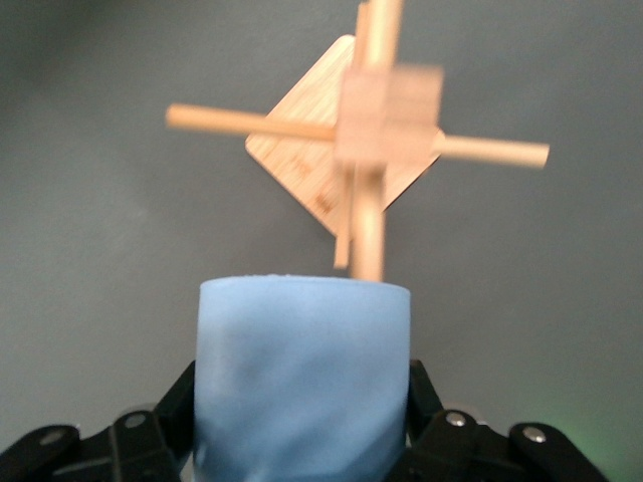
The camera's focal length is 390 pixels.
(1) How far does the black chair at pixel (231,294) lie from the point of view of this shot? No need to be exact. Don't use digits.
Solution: can't see any black chair
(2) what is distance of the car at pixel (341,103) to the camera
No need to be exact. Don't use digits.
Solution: not in view
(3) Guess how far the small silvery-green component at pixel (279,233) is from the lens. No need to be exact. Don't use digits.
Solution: no small silvery-green component visible
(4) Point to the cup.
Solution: (301,376)
